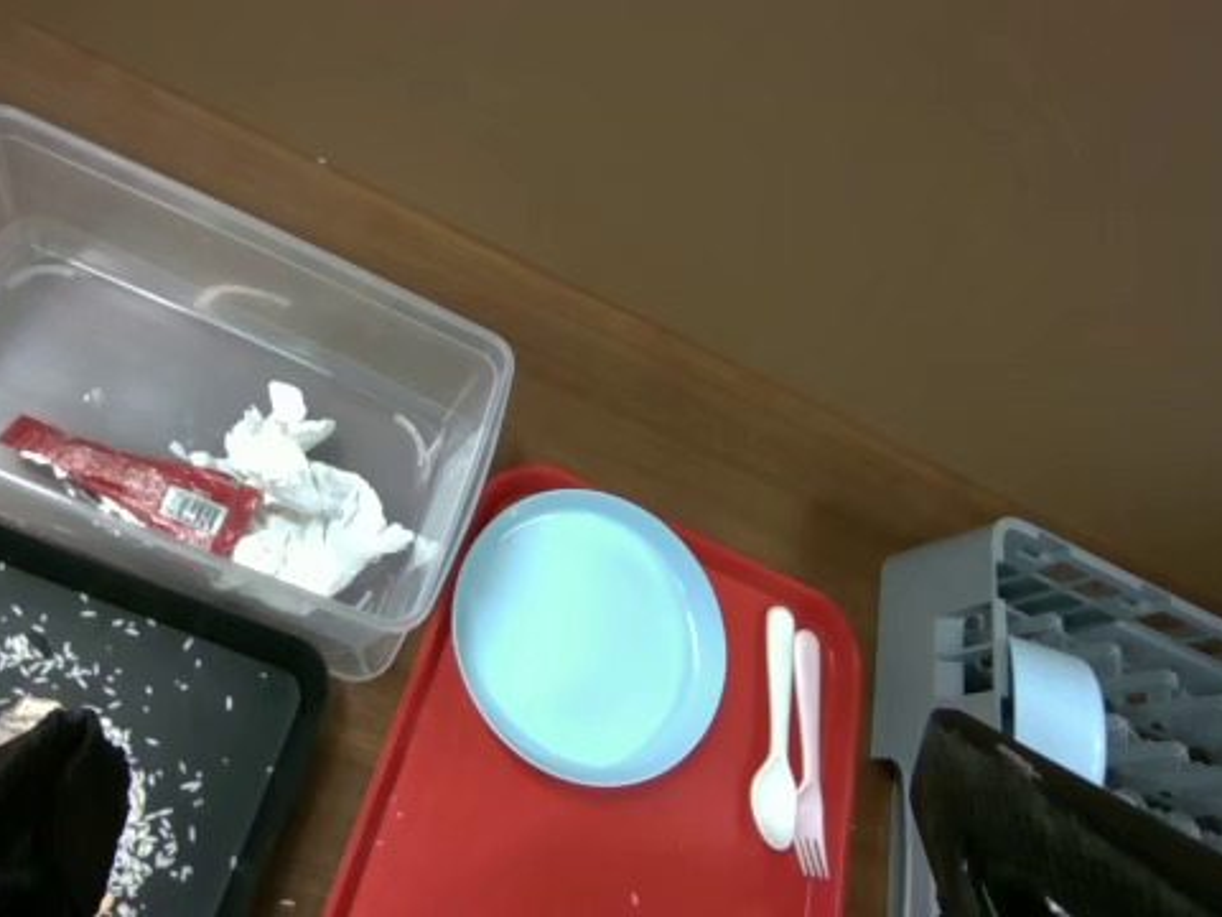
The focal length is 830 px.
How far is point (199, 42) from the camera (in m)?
0.560
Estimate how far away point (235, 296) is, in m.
0.513
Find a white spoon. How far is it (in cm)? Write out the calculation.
Position in the image: (770, 785)
Edge pixels: (773, 607), (773, 849)
Span in pixels = 849 - 607 = 242 px
Real span ≈ 15.5 cm
Depth = focal length * real span / span in pixels = 830 * 15.5 / 242 = 53.2 cm
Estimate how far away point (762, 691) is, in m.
0.557
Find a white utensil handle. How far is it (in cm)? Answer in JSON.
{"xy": [805, 635], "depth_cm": 57.9}
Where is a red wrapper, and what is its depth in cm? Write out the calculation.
Position in the image: (182, 497)
Edge pixels: (12, 420), (246, 528)
Span in pixels = sqrt((246 - 12)^2 + (528 - 420)^2) = 258 px
Real span ≈ 13.7 cm
Depth = focal length * real span / span in pixels = 830 * 13.7 / 258 = 44.1 cm
